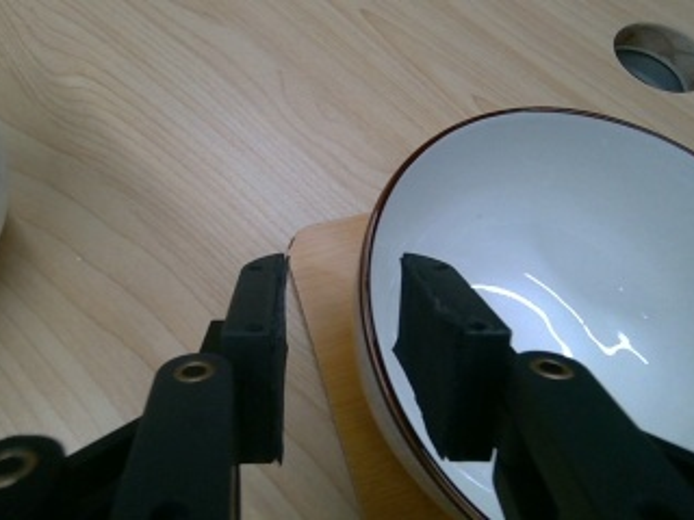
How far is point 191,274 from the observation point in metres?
0.17

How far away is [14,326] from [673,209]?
0.21 metres

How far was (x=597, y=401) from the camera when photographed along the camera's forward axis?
0.07 m

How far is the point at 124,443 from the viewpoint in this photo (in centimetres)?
6.3

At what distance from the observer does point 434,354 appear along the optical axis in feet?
0.27

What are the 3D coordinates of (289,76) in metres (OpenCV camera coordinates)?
(-0.027, -0.086, 0.218)

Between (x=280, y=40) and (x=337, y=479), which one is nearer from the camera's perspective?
(x=337, y=479)

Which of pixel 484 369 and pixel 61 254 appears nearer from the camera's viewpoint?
pixel 484 369

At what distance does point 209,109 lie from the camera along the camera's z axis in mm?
204

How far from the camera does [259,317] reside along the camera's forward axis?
0.254 ft

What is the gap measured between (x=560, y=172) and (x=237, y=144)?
0.407 feet

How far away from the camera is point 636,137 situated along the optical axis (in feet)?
0.47

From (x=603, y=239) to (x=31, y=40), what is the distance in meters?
0.25

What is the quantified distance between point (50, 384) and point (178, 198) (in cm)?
8.2

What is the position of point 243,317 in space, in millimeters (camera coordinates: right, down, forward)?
(-17, 10, 77)

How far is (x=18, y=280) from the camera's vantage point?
0.16m

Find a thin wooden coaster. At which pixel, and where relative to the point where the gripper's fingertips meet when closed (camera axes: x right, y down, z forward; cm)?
(330, 326), offset (-0.5, 1.5, 5.6)

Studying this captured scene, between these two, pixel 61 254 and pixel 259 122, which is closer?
pixel 61 254
